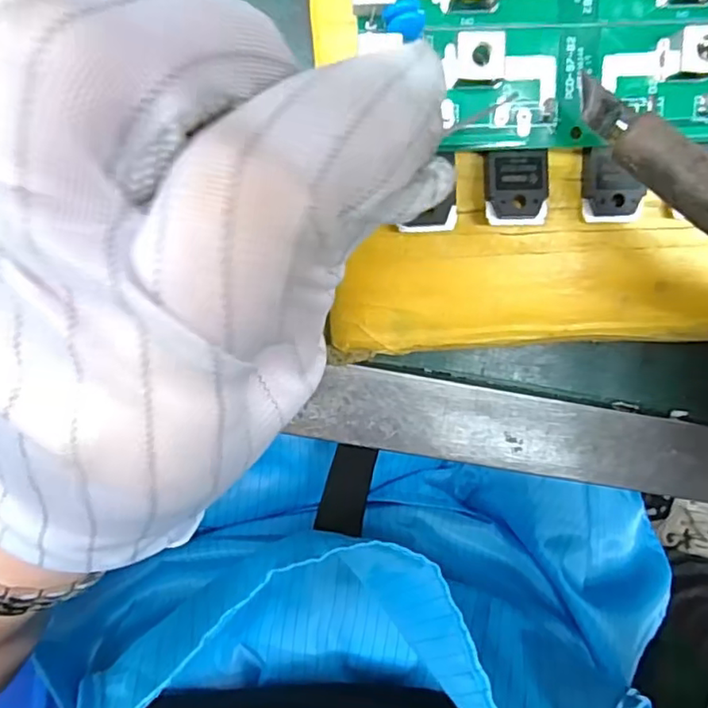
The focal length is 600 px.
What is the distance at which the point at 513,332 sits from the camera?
0.163 m

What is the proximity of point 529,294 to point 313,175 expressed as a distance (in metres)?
0.096

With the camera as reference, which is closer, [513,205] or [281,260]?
[281,260]

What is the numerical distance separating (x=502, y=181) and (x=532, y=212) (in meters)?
0.011

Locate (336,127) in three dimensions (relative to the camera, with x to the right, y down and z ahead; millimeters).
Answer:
(-2, -32, 85)

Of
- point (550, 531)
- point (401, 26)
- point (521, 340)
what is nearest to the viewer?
point (401, 26)

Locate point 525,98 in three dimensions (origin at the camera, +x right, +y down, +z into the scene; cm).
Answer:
(4.1, -6.1, 14.0)

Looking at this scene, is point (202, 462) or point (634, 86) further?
point (634, 86)

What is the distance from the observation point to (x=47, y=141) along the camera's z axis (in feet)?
0.236

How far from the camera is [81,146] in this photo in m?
0.074

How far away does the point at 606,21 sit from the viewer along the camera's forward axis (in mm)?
137

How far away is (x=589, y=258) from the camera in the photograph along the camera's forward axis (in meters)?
0.158

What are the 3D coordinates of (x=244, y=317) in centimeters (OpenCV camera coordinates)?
(-1.5, -0.5, 8.5)

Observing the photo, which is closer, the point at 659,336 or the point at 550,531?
the point at 659,336

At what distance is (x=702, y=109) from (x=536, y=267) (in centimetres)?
5.4

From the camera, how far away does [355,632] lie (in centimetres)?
27.0

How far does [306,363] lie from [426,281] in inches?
1.91

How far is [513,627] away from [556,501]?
0.363ft

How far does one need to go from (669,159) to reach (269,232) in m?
0.088

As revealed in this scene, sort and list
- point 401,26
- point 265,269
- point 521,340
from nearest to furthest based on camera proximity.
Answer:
point 265,269 → point 401,26 → point 521,340

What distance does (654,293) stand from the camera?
0.161 metres

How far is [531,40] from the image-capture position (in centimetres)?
13.8

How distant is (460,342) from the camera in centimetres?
16.4
